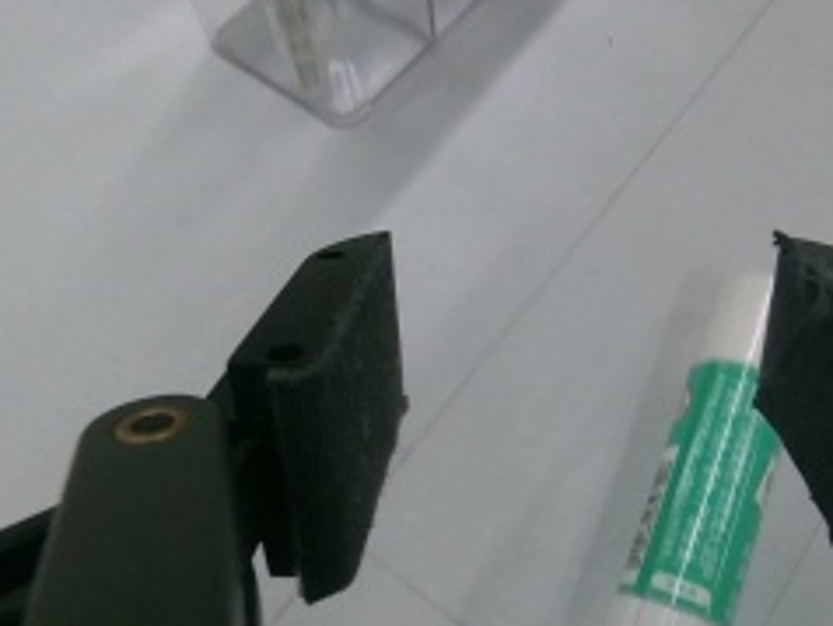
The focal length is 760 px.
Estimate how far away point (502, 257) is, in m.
0.211
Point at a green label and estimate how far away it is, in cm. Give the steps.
Position in the image: (698, 519)
Edges: (674, 607), (754, 369)
Size in the image = √((754 - 674)² + (607 - 369)²) = 251 px
Physical size ≈ 5.6 cm
Distance from the camera = focal length × physical size / size in the image = 760 × 5.6 / 251 = 17.0 cm
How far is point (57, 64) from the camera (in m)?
0.231
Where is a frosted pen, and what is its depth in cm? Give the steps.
Position in the image: (670, 620)
Edges: (662, 465), (762, 498)
Size in the image = √((762 - 662)² + (498 - 465)²) = 105 px
Physical size ≈ 2.2 cm
Distance from the camera = focal length × physical size / size in the image = 760 × 2.2 / 105 = 15.9 cm
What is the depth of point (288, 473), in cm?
8.2
